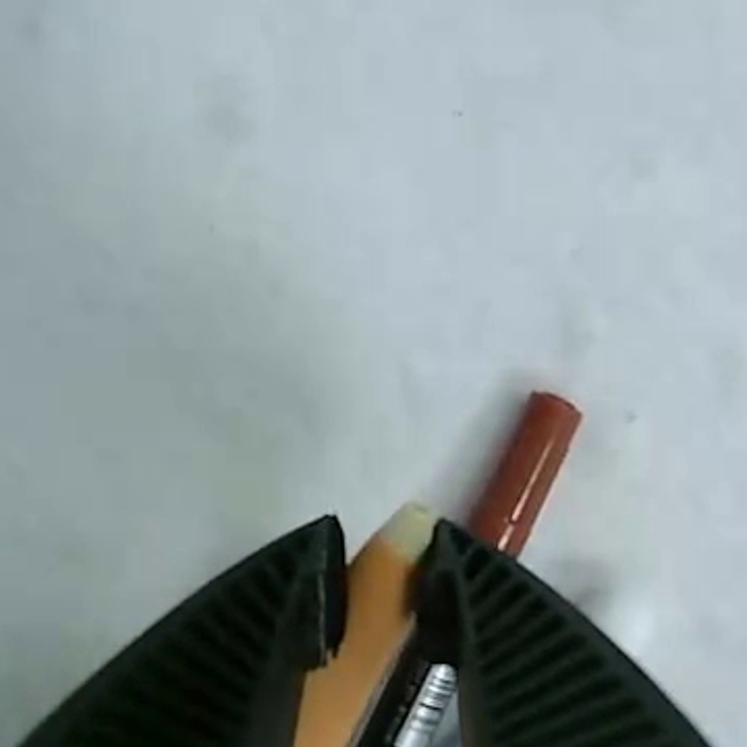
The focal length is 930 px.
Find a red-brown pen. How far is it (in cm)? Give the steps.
Pixel: (534, 453)
Opposite edges: (499, 457), (553, 484)
Size in pixels = √((553 − 499)² + (484 − 457)²) = 60 px
Actual size ≈ 1.1 cm
Depth = focal length × actual size / size in pixels = 930 × 1.1 / 60 = 17.1 cm
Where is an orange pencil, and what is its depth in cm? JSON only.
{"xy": [368, 613], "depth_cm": 13.5}
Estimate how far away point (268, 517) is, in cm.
18.1
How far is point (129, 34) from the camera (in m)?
0.17
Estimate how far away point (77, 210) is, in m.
0.18
